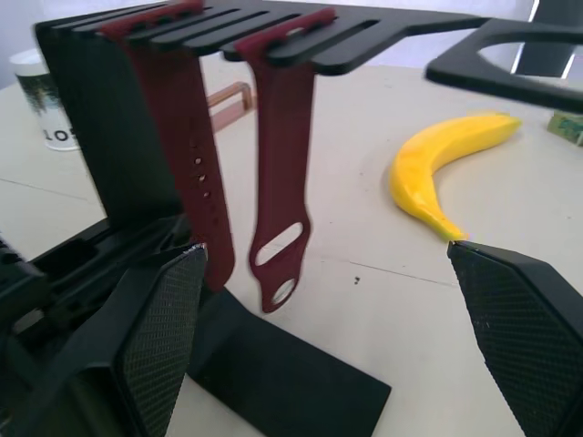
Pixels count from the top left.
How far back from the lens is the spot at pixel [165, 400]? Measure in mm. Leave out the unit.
70
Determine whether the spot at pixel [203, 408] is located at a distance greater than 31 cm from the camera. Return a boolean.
False
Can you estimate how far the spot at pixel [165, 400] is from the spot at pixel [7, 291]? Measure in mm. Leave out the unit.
56
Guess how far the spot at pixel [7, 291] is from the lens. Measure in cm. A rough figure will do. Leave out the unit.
9
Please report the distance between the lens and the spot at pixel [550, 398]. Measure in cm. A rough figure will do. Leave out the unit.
6
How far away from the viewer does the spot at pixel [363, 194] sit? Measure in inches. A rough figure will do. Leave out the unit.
12
